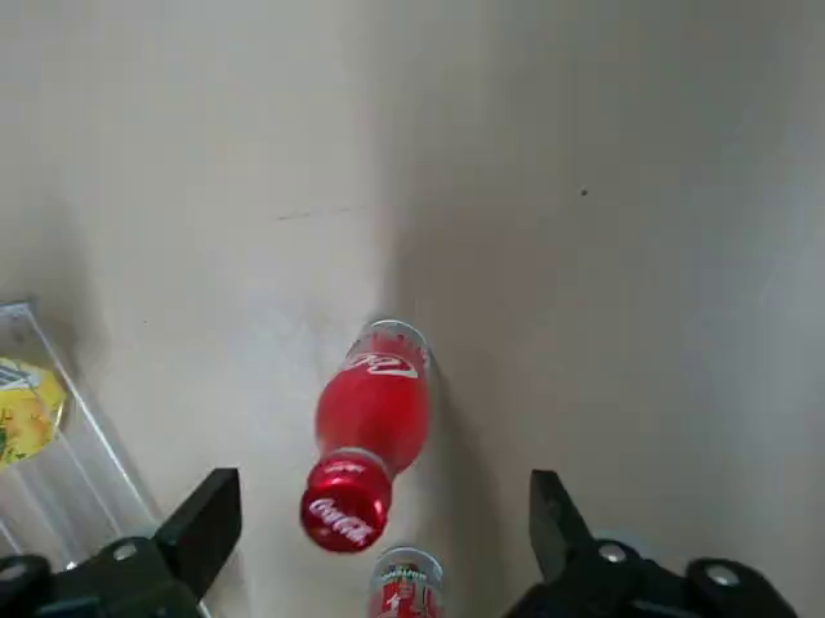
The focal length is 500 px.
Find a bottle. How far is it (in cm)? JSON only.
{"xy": [374, 406], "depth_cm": 20.5}
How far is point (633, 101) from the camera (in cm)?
30.0
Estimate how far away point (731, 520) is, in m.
0.348
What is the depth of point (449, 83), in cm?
30.2
